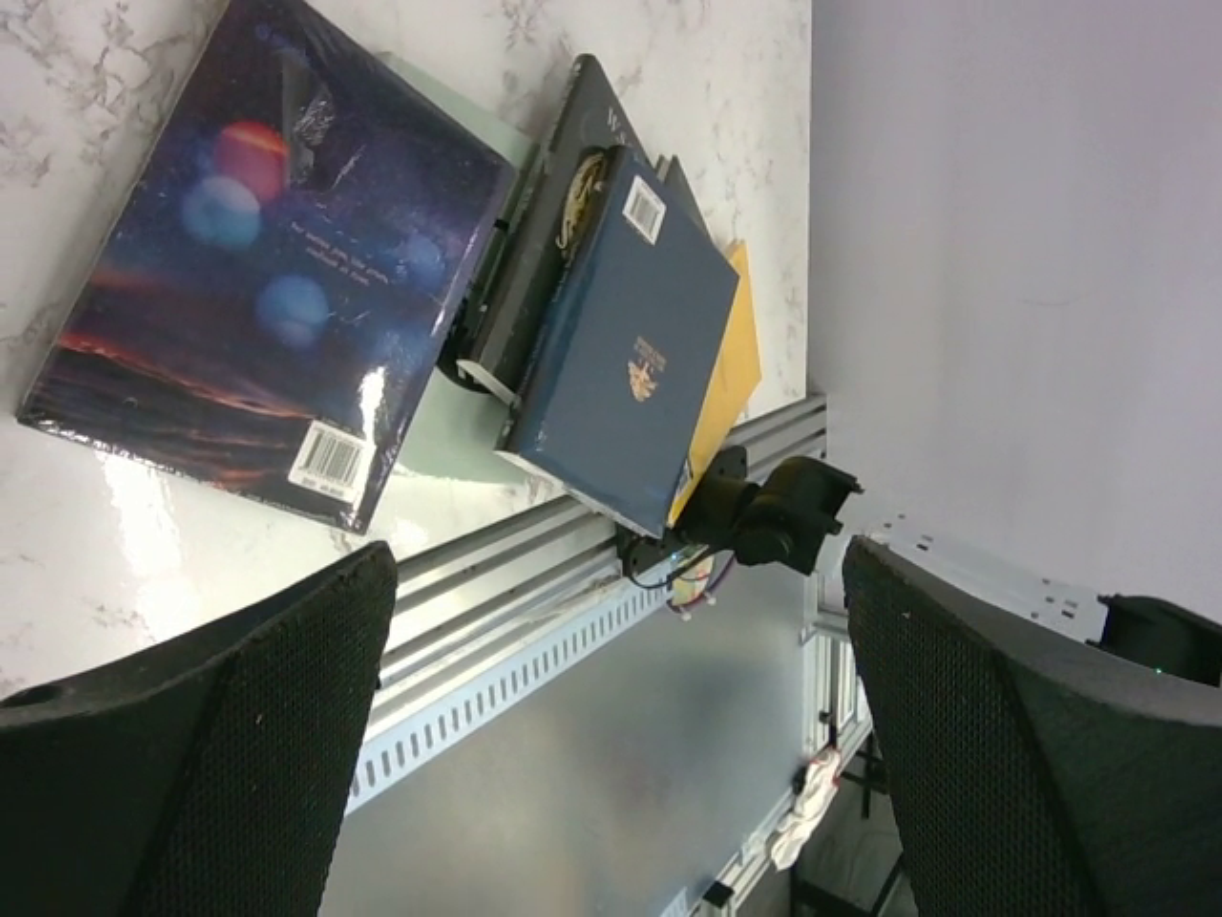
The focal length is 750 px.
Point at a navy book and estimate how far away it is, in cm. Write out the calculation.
Position in the image: (249, 344)
Edge pixels: (191, 476), (368, 56)
Size in pixels = √((368 − 191)² + (476 − 56)²) = 456 px
Actual size ≈ 21.3 cm
Depth = focal length × actual size ÷ size in pixels = 750 × 21.3 ÷ 456 = 35.0 cm
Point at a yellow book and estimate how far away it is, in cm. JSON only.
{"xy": [736, 373], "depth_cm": 68.5}
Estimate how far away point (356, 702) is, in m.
0.126
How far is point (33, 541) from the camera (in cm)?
30.6
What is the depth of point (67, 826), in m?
0.062
